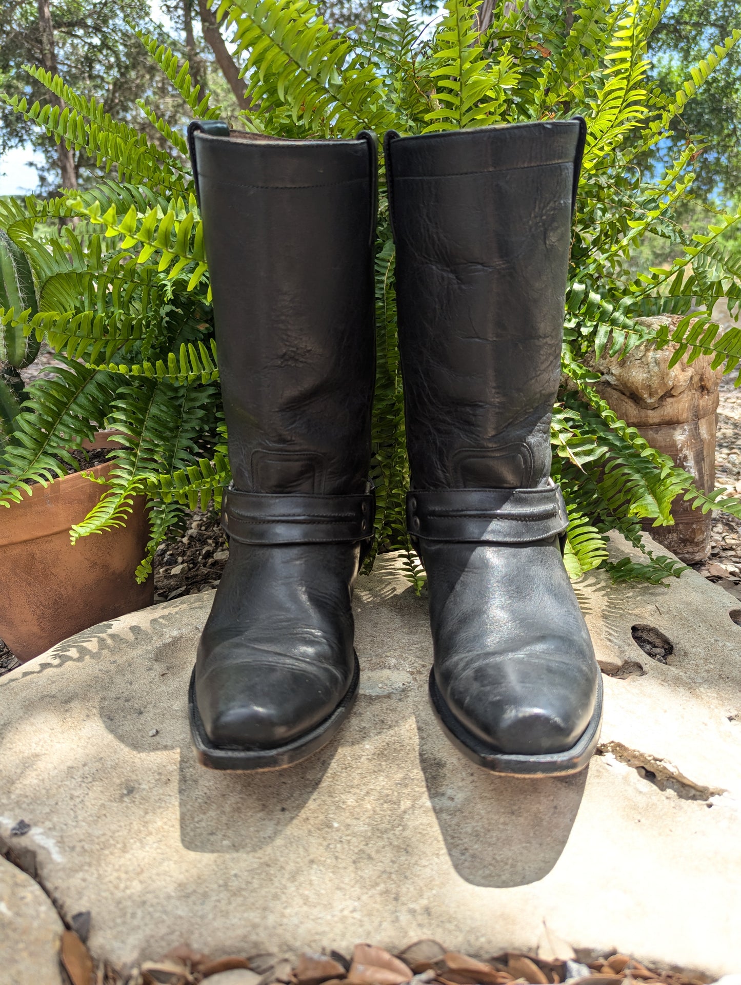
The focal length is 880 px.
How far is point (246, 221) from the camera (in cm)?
52.6
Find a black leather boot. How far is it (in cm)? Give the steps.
Pixel: (494, 436)
Endpoints: (474, 130), (514, 770)
Span in the image = √((514 − 474)² + (770 − 130)²) = 641 px
Actual span ≈ 40.0 cm
Depth = focal length × actual span / span in the image = 880 × 40.0 / 641 = 54.9 cm
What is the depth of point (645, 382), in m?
0.851
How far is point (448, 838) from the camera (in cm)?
47.8
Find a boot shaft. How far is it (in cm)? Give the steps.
Pixel: (483, 297)
Endpoints: (474, 486), (489, 129)
Span in the image = √((489 − 474)² + (486 − 129)²) = 357 px
Actual span ≈ 22.4 cm
Depth = focal length × actual span / span in the image = 880 × 22.4 / 357 = 55.2 cm
